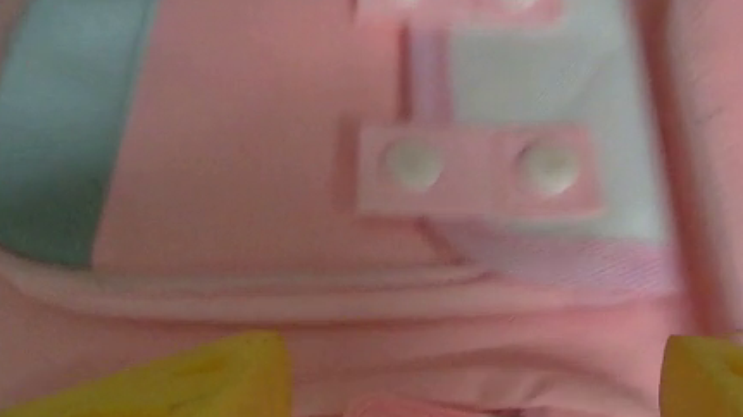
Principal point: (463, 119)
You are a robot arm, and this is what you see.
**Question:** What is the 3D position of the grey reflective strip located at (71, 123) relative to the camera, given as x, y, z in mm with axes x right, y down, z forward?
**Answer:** (-103, 1, 177)

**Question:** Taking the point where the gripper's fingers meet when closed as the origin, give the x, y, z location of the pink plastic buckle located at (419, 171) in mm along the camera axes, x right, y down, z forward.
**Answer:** (-13, -21, 80)

